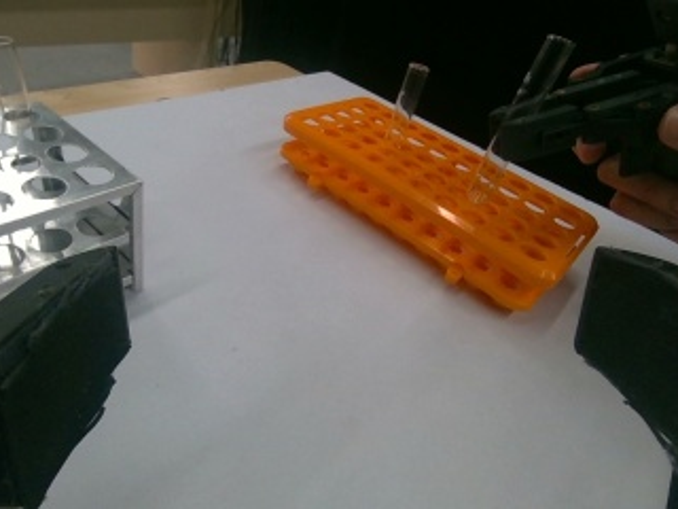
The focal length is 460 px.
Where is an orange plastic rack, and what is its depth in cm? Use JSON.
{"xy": [507, 242], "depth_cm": 30.3}
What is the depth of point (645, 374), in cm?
7.7
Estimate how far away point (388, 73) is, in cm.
125.8
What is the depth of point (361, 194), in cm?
36.8
